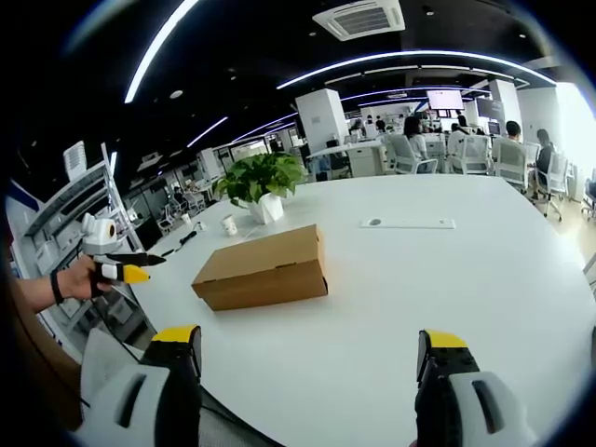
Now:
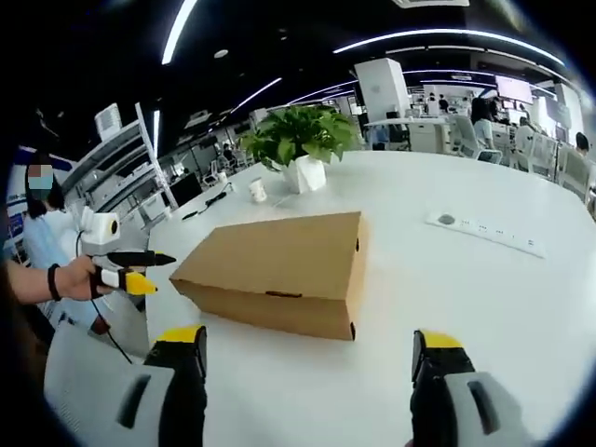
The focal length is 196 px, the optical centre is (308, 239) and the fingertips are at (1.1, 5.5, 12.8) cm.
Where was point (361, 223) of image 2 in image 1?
[318, 229]
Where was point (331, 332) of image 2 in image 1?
[310, 289]
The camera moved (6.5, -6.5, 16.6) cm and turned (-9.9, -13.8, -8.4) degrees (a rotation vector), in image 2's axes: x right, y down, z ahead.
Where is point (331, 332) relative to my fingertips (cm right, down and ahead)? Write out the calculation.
In image 1: (310, 289)
Lens distortion: too large to triangulate
Estimated depth ≈ 20.6 cm
Right of the camera ≈ 2.7 cm
Down from the camera ≈ 10.8 cm
From the fingertips = (right, down, depth) - fingertips = (2.7, 10.8, 20.6) - (1.1, 5.5, 12.8) = (1.6, 5.3, 7.8) cm
Would closing now pinch that exact spot? no
